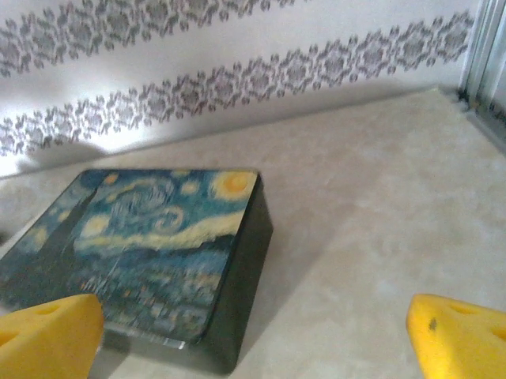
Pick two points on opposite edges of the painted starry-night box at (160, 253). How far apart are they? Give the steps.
Actual span ~ 25.0 cm
Edges: (36, 222), (259, 278)
Apparent span = sqrt((259 - 36)**2 + (278 - 222)**2) = 230 px
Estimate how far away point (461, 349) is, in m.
0.072
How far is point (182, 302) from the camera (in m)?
0.230
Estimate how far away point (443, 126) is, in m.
0.434
